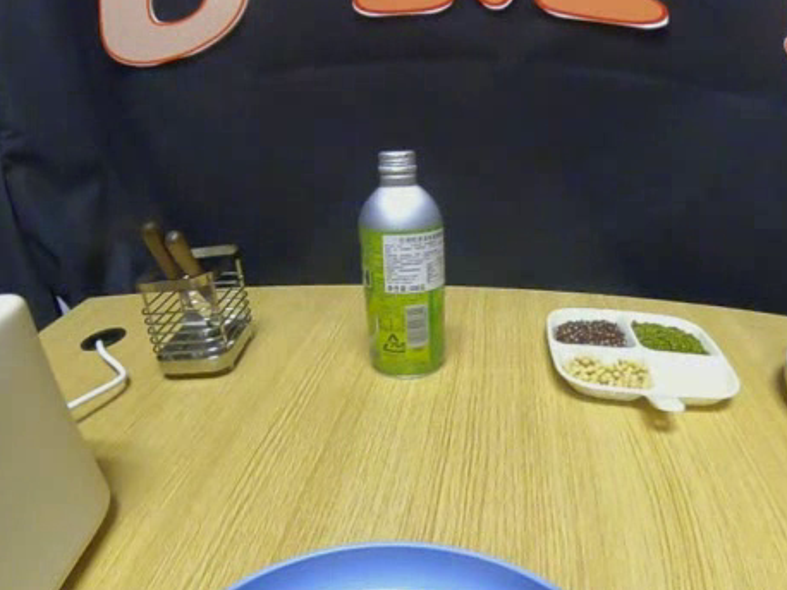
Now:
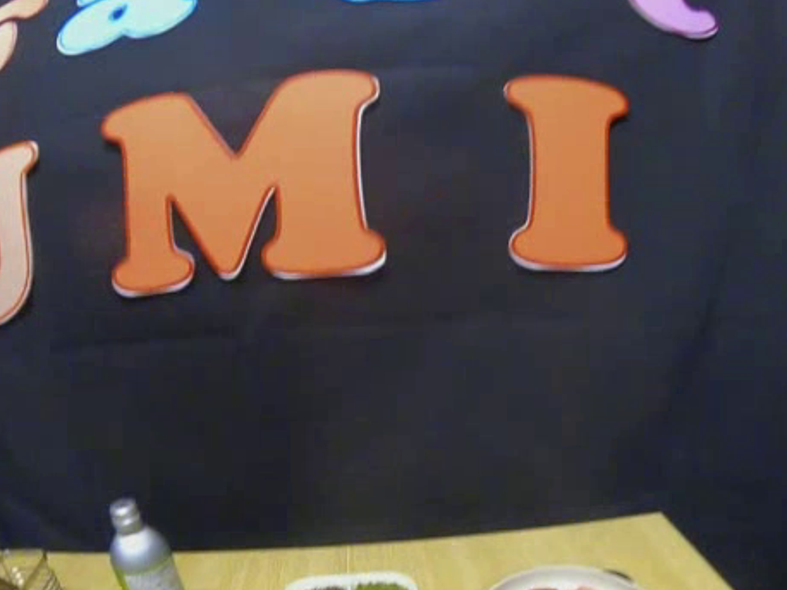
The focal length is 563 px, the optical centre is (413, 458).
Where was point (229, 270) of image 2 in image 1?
[495, 3]
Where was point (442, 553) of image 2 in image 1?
[709, 315]
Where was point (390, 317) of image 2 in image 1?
[668, 73]
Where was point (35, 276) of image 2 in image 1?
[249, 5]
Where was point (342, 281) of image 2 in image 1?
[620, 32]
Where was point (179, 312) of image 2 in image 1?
[428, 38]
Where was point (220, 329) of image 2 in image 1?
[478, 54]
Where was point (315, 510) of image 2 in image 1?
[556, 269]
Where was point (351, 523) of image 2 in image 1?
[594, 291]
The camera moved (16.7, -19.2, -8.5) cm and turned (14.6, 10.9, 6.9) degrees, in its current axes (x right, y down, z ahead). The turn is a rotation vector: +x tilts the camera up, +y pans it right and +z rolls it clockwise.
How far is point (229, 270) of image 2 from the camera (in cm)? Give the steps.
Same point in image 1: (495, 3)
Lens distortion: too large to triangulate
Depth by eye ≈ 64.5 cm
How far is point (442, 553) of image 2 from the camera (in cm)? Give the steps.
Same point in image 1: (709, 315)
Lens distortion: too large to triangulate
Depth by eye ≈ 72.6 cm
